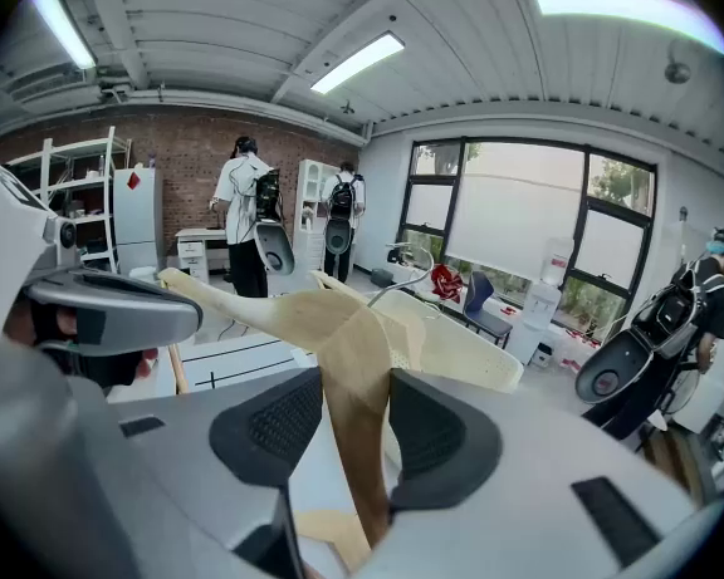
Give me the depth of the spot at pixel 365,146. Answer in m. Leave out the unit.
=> 3.32
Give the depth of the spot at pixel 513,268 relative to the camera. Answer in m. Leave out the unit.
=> 2.16
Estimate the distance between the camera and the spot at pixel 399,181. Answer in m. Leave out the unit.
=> 2.98
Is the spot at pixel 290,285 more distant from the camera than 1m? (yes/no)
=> yes
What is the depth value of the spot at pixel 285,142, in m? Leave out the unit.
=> 2.54
